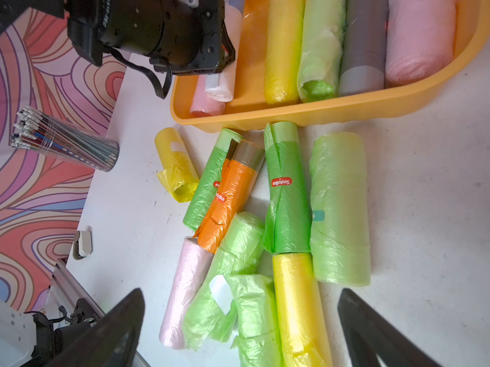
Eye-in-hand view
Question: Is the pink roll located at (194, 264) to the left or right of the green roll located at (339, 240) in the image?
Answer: left

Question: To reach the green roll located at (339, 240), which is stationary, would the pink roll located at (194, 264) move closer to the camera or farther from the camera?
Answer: closer

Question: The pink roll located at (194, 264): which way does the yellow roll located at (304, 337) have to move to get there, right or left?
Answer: left

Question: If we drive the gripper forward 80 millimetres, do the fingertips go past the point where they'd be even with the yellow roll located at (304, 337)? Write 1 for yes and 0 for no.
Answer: 1

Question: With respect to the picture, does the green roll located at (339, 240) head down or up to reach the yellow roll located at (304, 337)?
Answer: down

